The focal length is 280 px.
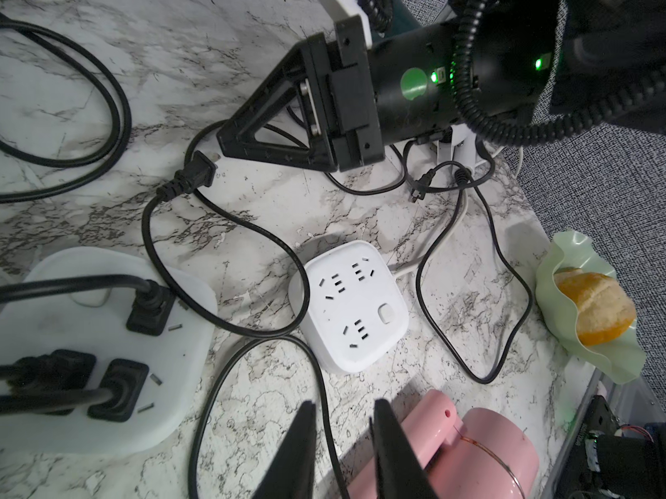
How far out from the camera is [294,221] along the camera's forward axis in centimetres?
27.1

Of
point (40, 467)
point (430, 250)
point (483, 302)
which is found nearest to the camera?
point (40, 467)

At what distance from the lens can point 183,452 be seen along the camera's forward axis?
0.17 m

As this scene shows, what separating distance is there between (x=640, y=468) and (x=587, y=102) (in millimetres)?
419

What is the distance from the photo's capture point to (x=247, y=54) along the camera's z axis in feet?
1.03

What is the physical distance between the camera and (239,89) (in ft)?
0.96

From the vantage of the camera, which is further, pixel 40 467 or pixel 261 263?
pixel 261 263

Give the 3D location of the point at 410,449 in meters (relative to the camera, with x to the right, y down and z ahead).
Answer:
(0.018, 0.044, 0.064)

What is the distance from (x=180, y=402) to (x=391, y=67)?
0.679 feet

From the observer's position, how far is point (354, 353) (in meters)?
0.22

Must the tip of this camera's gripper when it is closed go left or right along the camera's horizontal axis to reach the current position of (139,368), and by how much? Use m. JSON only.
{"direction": "left", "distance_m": 0.106}

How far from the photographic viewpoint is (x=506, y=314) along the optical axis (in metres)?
0.39

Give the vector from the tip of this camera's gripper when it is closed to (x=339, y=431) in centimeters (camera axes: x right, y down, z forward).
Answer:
(0.3, 8.5, 12.9)

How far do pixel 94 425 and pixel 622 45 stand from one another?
0.929 ft

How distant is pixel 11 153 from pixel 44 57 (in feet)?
0.27

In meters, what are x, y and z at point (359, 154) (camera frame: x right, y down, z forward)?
(0.016, -0.050, 0.158)

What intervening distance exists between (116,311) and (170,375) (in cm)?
4.5

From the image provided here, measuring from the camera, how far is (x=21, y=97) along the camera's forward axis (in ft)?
0.65

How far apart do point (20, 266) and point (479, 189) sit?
53.3cm

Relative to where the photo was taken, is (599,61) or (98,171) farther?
(98,171)

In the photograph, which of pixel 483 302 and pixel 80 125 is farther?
pixel 483 302

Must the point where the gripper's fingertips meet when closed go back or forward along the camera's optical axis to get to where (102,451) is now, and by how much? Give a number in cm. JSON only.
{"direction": "forward", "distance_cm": 4.4}

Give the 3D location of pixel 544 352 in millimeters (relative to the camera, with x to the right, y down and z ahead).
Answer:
(309, 141, 397)

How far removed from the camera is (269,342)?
22.1 centimetres

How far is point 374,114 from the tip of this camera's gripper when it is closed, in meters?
0.13

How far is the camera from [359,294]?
243mm

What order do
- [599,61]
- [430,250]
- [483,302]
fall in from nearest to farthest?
1. [599,61]
2. [430,250]
3. [483,302]
